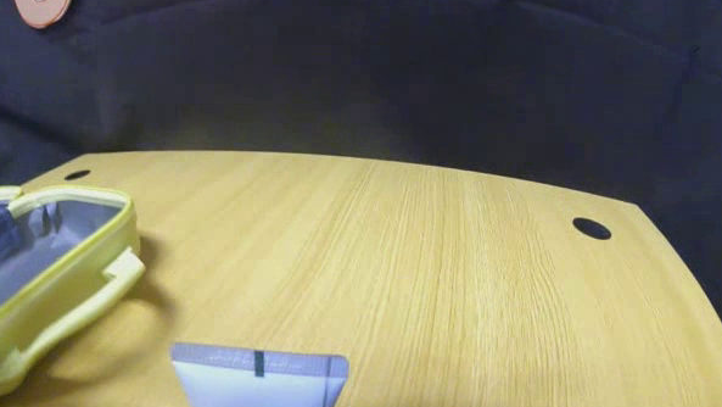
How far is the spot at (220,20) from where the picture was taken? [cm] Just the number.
51.3
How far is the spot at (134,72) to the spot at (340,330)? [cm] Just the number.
62.7
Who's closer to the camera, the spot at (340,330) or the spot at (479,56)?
spot at (340,330)
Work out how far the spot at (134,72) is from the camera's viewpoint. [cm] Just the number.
59.1
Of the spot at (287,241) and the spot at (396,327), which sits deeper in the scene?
spot at (287,241)
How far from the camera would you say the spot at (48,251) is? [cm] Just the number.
33.1
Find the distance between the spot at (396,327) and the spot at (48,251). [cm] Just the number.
38.2
